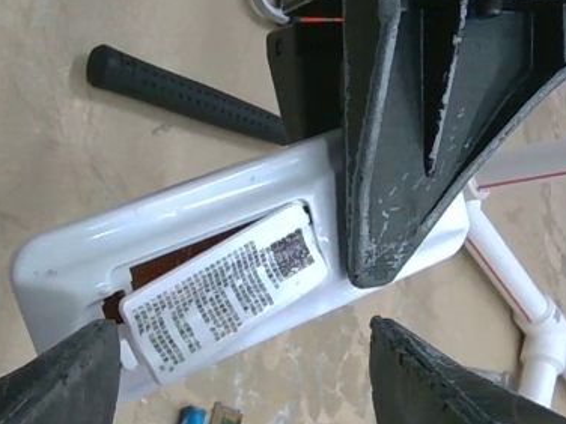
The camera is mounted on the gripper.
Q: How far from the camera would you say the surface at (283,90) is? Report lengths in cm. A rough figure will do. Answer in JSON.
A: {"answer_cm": 21}
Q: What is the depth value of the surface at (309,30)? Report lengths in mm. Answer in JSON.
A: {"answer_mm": 200}
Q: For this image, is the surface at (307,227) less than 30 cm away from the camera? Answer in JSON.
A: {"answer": true}
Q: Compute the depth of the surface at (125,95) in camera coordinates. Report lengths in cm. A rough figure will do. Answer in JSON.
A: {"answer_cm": 30}
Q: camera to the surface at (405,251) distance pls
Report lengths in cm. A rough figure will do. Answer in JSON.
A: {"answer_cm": 18}
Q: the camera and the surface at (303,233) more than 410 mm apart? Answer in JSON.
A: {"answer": false}
